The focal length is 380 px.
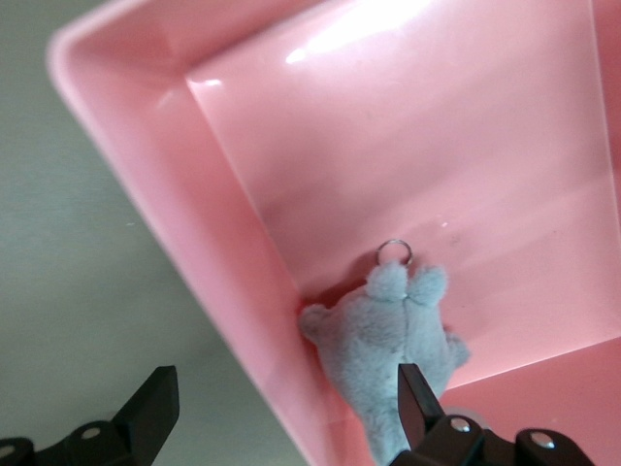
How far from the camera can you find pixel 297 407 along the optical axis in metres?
0.22

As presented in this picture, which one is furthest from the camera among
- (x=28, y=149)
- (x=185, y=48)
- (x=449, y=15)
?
(x=28, y=149)

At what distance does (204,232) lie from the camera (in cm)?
18.4

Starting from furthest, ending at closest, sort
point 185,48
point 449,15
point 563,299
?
1. point 563,299
2. point 449,15
3. point 185,48

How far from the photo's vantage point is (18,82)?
0.709 ft

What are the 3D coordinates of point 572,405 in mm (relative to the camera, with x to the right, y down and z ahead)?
(185, 121, 264)

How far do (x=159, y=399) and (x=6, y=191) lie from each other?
203 mm

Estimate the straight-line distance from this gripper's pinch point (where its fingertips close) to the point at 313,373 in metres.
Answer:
0.10

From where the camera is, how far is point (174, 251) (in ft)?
0.51

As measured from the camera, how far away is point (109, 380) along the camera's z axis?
0.31 meters

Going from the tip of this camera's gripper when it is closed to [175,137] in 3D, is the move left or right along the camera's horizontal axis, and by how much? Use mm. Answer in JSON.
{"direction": "left", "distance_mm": 59}

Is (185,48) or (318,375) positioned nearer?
(185,48)

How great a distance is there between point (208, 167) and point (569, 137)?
216 millimetres

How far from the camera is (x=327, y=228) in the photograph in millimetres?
255

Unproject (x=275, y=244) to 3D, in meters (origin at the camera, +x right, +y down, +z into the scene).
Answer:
(-0.026, 0.007, 0.260)

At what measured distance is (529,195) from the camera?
0.795ft

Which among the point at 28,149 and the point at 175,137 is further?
the point at 28,149

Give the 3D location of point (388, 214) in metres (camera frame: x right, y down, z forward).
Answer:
(0.050, -0.014, 0.249)

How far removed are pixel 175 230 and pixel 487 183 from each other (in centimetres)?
19.1

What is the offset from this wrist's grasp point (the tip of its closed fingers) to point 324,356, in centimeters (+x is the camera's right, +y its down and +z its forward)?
(1.8, 1.9, 7.6)

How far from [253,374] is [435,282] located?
11.6cm

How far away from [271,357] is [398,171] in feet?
0.45

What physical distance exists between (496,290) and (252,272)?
0.584 ft

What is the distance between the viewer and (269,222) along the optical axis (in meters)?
0.25

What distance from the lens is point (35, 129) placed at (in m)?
0.23

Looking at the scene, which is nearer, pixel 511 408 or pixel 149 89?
pixel 149 89

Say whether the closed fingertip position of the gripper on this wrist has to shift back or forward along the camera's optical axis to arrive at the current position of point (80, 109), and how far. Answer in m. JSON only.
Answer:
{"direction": "back", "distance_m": 0.032}
